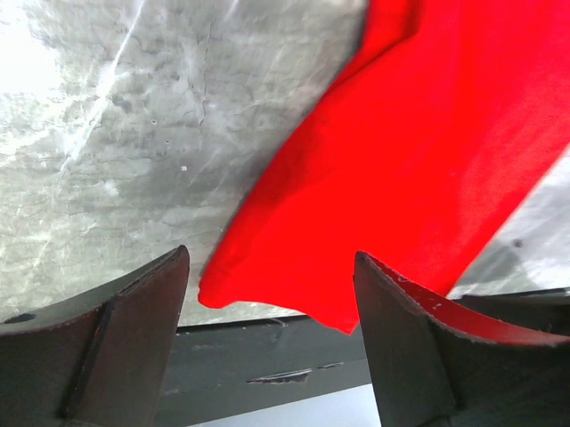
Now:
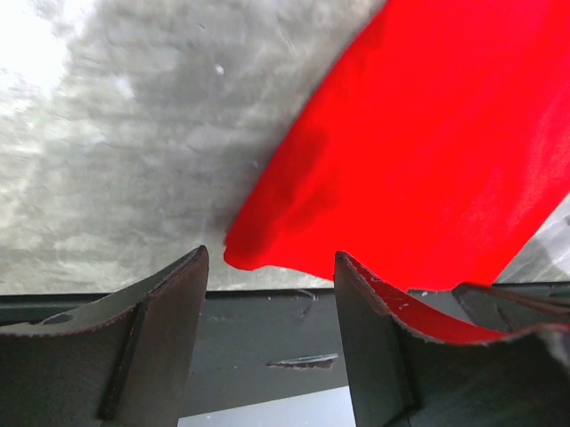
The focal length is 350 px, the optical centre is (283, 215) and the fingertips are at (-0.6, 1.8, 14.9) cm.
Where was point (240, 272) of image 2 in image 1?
[216, 310]
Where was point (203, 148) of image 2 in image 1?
[176, 222]
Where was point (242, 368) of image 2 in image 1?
[225, 385]
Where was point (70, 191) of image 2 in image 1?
[72, 263]
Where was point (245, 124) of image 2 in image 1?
[208, 203]
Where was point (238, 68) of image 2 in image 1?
[198, 165]
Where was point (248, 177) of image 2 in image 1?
[215, 239]
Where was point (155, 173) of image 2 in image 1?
[138, 243]
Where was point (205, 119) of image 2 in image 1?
[175, 203]
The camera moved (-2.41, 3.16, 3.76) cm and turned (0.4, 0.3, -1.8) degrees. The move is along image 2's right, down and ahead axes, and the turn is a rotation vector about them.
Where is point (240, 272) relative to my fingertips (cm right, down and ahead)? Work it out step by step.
Same point in image 1: (216, 310)
Lens distortion: small
Without the rotation = (216, 310) rotated by (-0.4, -0.3, 1.8) degrees = (211, 311)
Parallax in y = 311 - 272 = 39 px
Pixels from centre = 311 - 215 = 96 px
Depth = (focal length * move down - pixels from centre * move ahead) / parallax = (350 * 3.16 - 96 * 3.76) / 39 = (1106 - 360.96) / 39 = 745.04 / 39 = 19.1 cm
Right of the camera = (x - centre x) * depth / focal length = (240 - 283) * 19.1 / 350 = -2.3 cm
Down from the camera = (y - centre y) * depth / focal length = (272 - 215) * 19.1 / 350 = 3.1 cm
From the fingertips = (right, down, depth) - fingertips = (-2.3, 3.1, 19.1) - (-0.6, 1.8, 14.9) = (-1.7, 1.3, 4.2) cm
Would the fingertips close on that exact spot? no
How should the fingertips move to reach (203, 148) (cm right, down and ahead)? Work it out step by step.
Same point in image 1: (176, 222)
Lens distortion: small
Without the rotation = (176, 222) rotated by (-0.4, -0.3, 1.8) degrees = (174, 221)
Parallax in y = 221 - 148 = 73 px
Pixels from centre = 221 - 215 = 6 px
Depth = (focal length * move down - pixels from centre * move ahead) / parallax = (350 * 3.16 - 6 * 3.76) / 73 = (1106 - 22.56) / 73 = 1083.44 / 73 = 14.8 cm
Right of the camera = (x - centre x) * depth / focal length = (203 - 283) * 14.8 / 350 = -3.4 cm
Down from the camera = (y - centre y) * depth / focal length = (148 - 215) * 14.8 / 350 = -2.8 cm
From the fingertips = (right, down, depth) - fingertips = (-3.4, -2.8, 14.8) - (-0.6, 1.8, 14.9) = (-2.8, -4.6, -0.1) cm
Would the fingertips close on that exact spot? no
